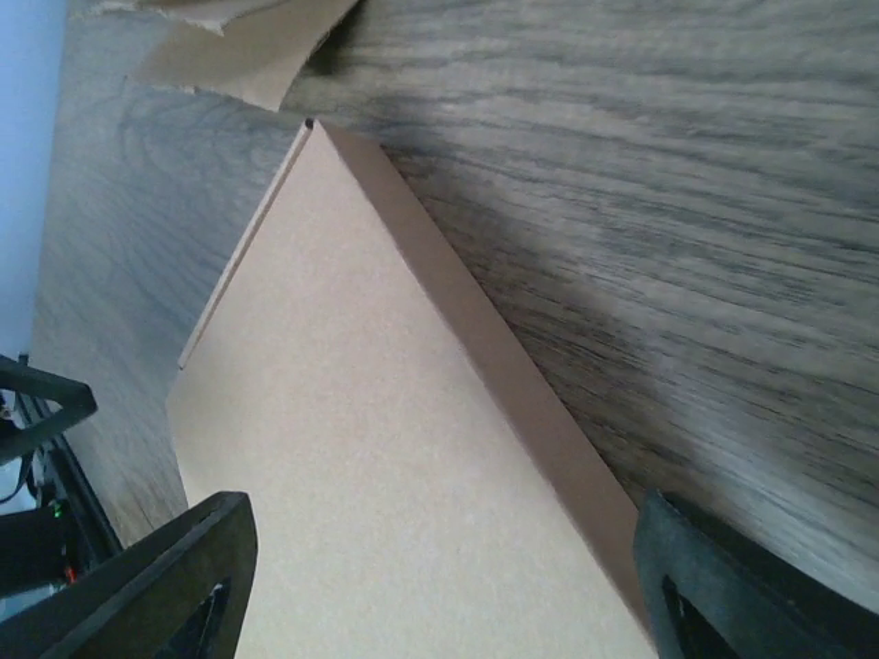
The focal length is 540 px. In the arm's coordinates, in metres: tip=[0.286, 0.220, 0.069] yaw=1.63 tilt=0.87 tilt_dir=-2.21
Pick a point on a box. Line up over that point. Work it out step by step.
Box: at (444, 518)
Spot straight below the gripper: (533, 495)
Gap right in the image: about -0.026 m
Gap up in the image: about -0.010 m
Image right, in the arm's axes = (cos(yaw), sin(yaw)) = (cos(1.63), sin(1.63)) = (-0.059, 0.998)
Image up, in the arm's axes = (-sin(yaw), cos(yaw)) = (-0.998, -0.059)
Move = gap right * image right + gap up * image up = -0.026 * (-0.059, 0.998) + (-0.010) * (-0.998, -0.059) = (0.012, -0.025) m
New position = tip + move = (0.286, 0.220) + (0.012, -0.025) = (0.298, 0.195) m
Distance to move = sqrt(0.012^2 + (-0.025)^2) = 0.028 m
Lined up already (within 0.02 m)? 0.028 >= 0.02, so no
